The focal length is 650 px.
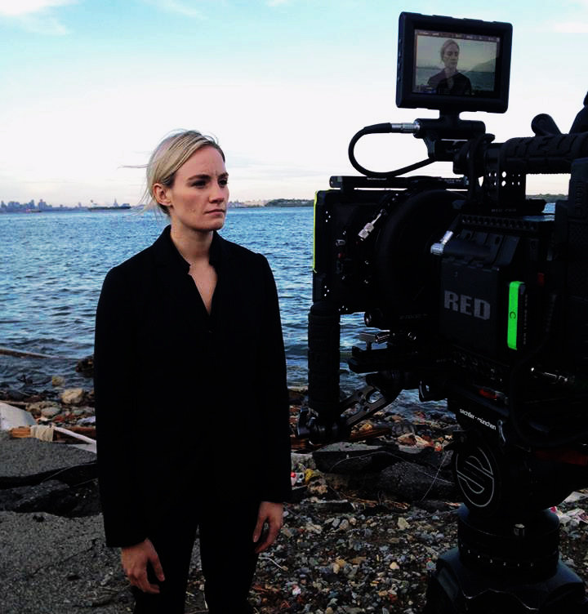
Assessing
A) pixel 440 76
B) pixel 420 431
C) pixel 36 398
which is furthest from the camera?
pixel 36 398

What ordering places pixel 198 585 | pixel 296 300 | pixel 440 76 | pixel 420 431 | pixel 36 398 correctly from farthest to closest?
pixel 296 300, pixel 36 398, pixel 420 431, pixel 198 585, pixel 440 76

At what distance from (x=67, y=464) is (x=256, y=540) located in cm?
374

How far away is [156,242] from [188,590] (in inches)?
90.9

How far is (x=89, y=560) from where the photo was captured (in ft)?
13.3

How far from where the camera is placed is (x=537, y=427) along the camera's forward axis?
2.41 meters

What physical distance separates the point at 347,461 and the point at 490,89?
3414mm

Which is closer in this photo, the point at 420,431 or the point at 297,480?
the point at 297,480

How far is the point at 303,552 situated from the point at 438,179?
8.34ft

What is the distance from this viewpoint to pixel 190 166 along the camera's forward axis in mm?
2301

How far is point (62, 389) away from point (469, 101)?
407 inches

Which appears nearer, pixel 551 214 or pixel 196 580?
pixel 551 214

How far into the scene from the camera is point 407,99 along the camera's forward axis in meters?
3.00

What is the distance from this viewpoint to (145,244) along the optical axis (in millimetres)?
73312

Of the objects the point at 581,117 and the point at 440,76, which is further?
the point at 440,76

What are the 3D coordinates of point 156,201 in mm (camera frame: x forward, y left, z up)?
(2400, 508, 390)

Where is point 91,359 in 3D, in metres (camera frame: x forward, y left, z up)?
(13.72, 4.28, -1.11)

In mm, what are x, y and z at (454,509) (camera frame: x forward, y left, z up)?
(4922, -1214, -1529)

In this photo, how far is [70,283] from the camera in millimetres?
31625

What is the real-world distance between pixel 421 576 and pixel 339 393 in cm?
148

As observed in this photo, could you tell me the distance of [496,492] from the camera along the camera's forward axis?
2.72 metres

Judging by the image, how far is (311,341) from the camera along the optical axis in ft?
10.2

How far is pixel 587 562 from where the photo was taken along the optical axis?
4086mm
